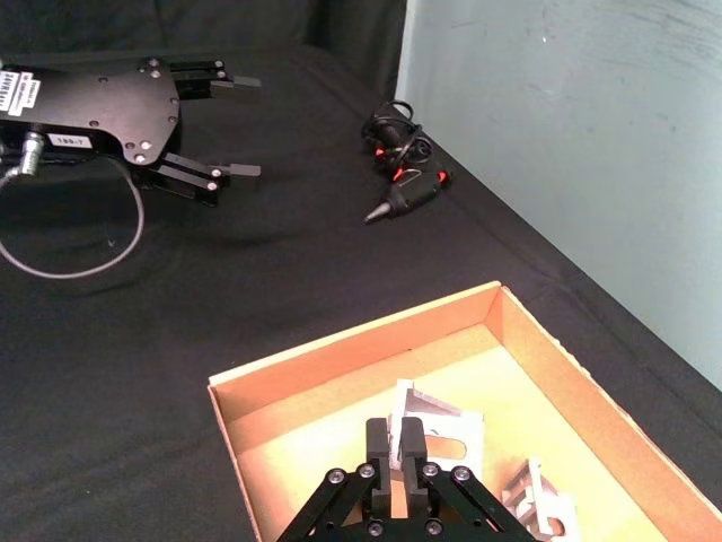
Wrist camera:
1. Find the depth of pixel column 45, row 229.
13.6 in
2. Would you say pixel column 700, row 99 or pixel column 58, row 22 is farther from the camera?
pixel column 58, row 22
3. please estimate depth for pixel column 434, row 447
10.1 in
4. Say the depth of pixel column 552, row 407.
11.4 in
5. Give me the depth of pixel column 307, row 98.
22.3 in
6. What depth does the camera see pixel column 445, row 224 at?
16.4 in
